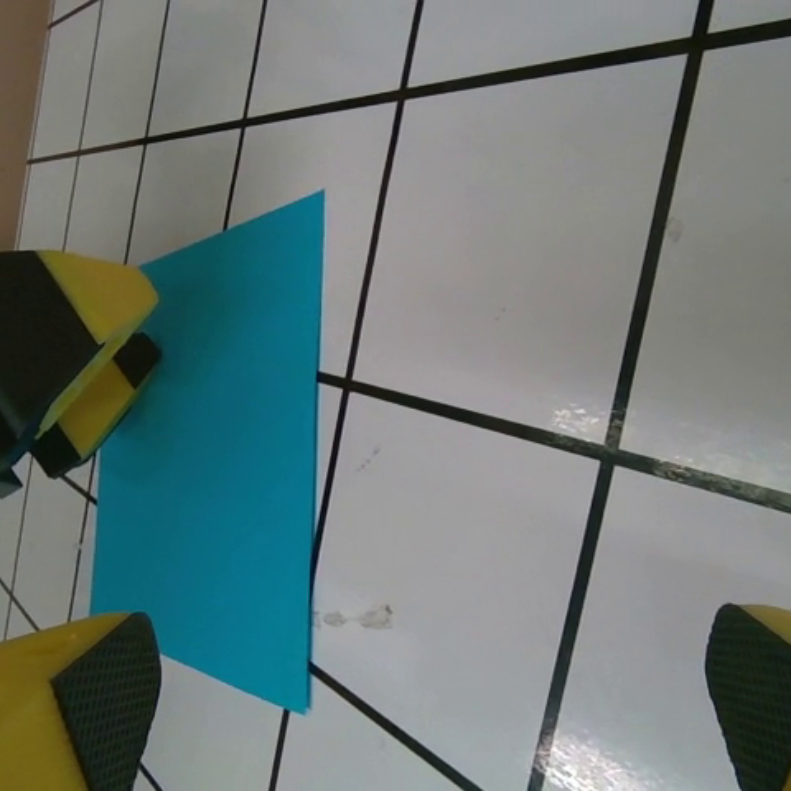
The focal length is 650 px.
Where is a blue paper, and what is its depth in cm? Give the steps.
Position in the image: (208, 465)
Edge pixels: (200, 670), (213, 238)
Size in the image = √((213 - 200)² + (670 - 238)²) = 432 px
Real size ≈ 18.9 cm
Depth = focal length · real size / size in the image = 650 · 18.9 / 432 = 28.4 cm
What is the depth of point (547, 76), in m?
0.181
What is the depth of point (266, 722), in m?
0.244
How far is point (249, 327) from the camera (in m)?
0.270
